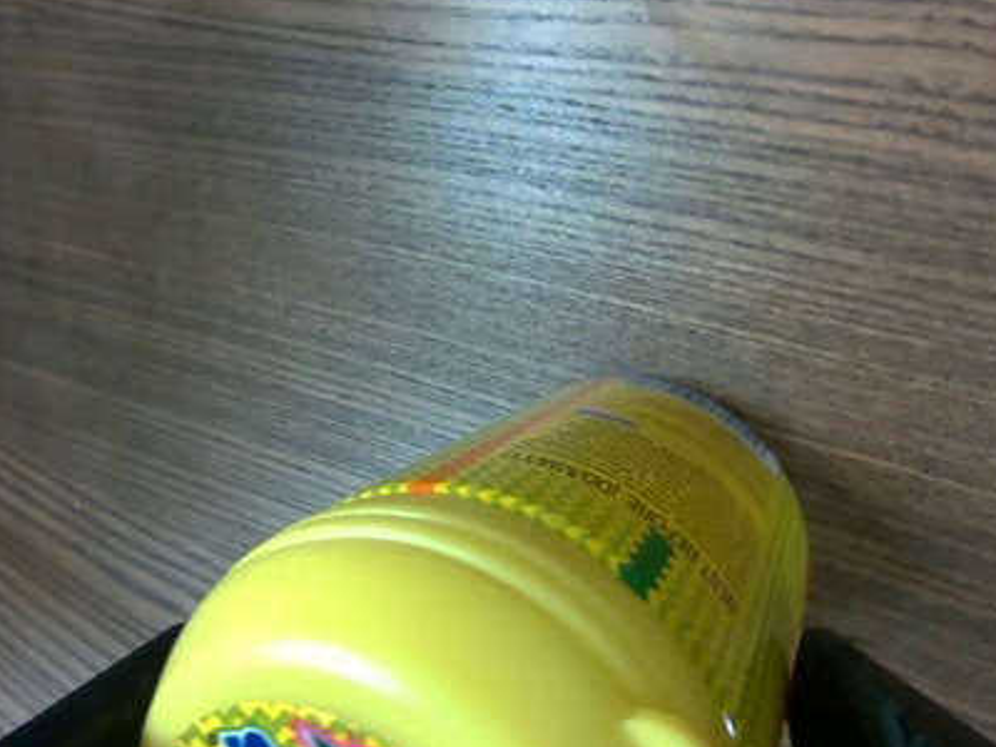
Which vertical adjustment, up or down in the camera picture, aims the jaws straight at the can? Up
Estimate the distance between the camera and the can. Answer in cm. 6.1 centimetres
